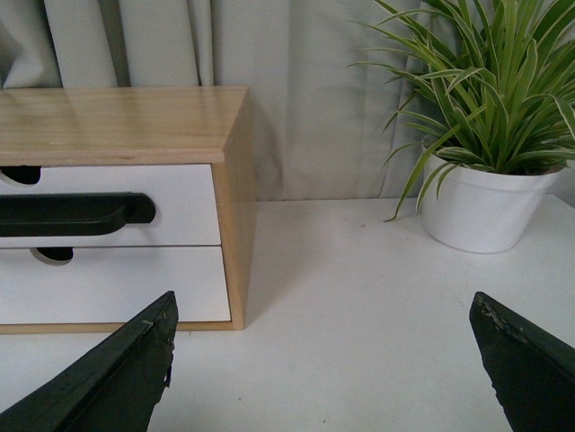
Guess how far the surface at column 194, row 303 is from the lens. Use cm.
About 36.5 cm.
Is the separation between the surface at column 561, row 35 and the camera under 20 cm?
No.
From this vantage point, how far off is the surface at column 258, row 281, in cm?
About 45.9 cm.
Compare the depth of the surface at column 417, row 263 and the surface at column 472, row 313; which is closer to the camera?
The surface at column 472, row 313.
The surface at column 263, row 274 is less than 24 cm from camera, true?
No.
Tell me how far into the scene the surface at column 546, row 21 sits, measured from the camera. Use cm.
About 38.7 cm.
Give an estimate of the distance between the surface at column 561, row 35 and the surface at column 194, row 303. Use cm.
About 50.1 cm.
